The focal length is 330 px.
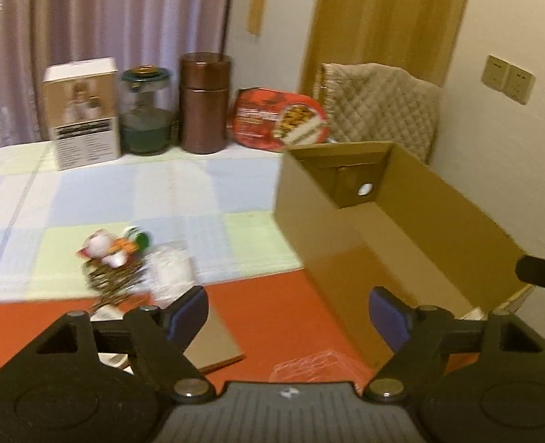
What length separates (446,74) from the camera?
2.905 ft

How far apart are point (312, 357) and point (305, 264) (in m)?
0.138

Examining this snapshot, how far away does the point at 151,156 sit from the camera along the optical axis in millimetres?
633

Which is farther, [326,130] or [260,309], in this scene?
[326,130]

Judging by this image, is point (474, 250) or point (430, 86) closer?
point (474, 250)

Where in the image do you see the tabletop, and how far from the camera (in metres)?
(119,194), 0.528 metres

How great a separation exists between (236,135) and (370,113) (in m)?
0.361

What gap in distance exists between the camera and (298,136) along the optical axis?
27.17 inches

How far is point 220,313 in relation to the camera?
385mm

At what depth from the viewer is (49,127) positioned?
0.490 m

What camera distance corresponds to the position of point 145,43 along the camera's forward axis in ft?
4.028

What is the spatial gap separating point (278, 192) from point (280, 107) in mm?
259

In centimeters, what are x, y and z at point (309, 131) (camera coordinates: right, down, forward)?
(7.7, -18.9, 68.3)

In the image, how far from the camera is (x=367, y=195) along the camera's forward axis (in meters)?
0.588

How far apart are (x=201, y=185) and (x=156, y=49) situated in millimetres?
1035

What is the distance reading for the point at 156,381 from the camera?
0.063 meters

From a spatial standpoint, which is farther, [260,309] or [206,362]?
[260,309]

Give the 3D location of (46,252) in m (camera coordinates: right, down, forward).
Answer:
(-0.328, 0.046, 0.402)
